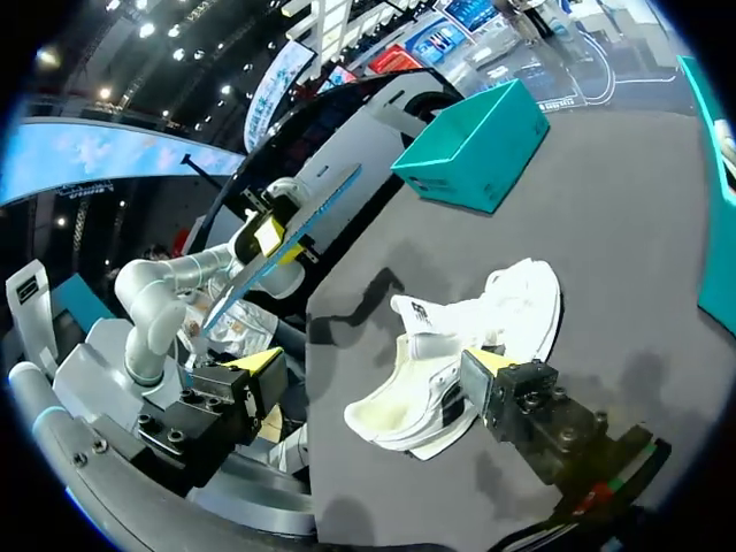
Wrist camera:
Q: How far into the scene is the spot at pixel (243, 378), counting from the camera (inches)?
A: 2.7in, roughly.
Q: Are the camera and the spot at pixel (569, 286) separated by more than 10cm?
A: yes
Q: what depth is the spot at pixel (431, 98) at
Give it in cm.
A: Estimated at 231.0cm.
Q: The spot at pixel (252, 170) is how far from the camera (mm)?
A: Roughly 2307mm.
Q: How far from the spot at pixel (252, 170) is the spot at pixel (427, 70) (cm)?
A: Around 240.3cm.
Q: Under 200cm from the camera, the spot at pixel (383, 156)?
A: no
